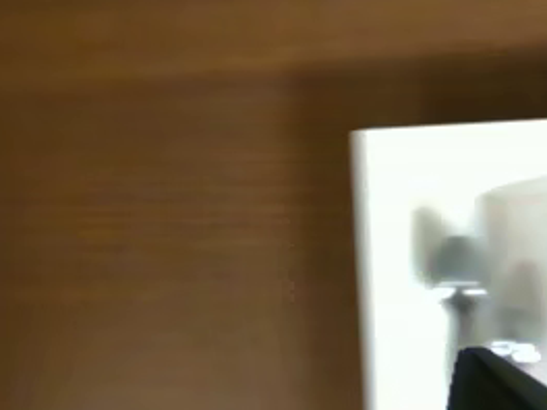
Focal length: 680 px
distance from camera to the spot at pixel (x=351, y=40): 367 millimeters
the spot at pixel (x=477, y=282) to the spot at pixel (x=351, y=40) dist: 142 millimeters
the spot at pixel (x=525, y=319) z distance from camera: 348 millimeters
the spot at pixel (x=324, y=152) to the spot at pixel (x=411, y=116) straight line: 49 millimeters
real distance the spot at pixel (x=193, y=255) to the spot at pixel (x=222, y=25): 132 millimeters
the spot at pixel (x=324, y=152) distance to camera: 369 millimeters
